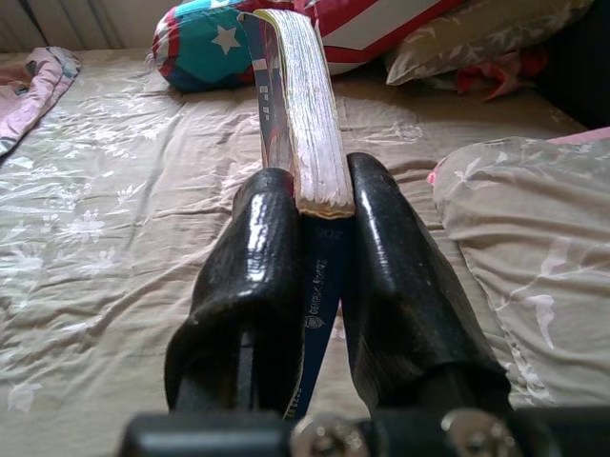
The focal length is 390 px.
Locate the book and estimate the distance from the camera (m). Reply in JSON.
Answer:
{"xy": [297, 105], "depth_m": 0.094}

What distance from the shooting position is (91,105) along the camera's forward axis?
3.356 ft

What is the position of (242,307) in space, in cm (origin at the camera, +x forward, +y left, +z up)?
(6.8, 1.1, -1.5)

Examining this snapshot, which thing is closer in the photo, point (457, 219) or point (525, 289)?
point (525, 289)

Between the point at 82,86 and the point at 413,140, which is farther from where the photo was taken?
the point at 82,86

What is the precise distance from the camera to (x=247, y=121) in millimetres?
909

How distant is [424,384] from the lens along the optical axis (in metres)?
0.069

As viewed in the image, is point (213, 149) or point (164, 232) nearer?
point (164, 232)

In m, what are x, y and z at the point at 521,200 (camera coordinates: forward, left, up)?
(0.504, -0.293, 0.034)

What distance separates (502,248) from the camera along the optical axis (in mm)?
478

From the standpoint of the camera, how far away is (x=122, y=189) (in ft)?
2.430

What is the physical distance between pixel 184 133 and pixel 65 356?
558 mm

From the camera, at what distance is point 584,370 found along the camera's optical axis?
351mm

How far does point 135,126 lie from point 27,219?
1.135ft

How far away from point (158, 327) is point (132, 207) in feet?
0.944

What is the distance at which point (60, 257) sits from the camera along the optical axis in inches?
23.96

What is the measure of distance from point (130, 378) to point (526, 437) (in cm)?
48.8

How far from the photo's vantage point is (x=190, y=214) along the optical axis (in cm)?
67.7
